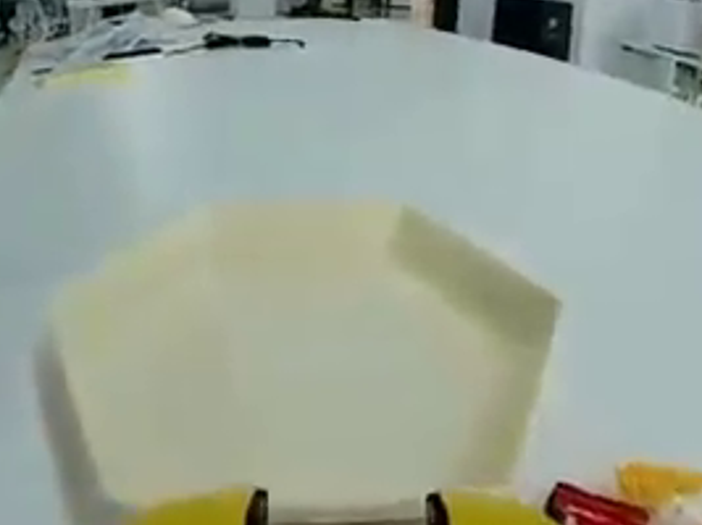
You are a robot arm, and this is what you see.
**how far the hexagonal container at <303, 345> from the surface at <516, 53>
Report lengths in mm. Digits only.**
1201

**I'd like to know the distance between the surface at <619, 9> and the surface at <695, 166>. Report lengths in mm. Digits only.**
2556

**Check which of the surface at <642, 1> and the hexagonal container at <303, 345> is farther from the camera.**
surface at <642, 1>

